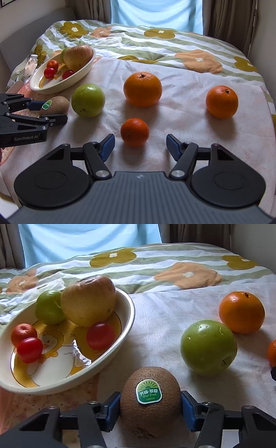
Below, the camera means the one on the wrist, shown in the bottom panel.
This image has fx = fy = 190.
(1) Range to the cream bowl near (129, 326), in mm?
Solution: 188mm
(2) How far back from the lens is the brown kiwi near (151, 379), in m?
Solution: 0.134m
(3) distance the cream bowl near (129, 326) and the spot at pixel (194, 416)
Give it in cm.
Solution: 11.4cm
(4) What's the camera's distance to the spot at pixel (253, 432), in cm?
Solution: 6.3cm
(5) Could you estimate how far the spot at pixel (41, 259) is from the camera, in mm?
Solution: 1342mm
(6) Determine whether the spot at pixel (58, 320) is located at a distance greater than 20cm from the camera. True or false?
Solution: true
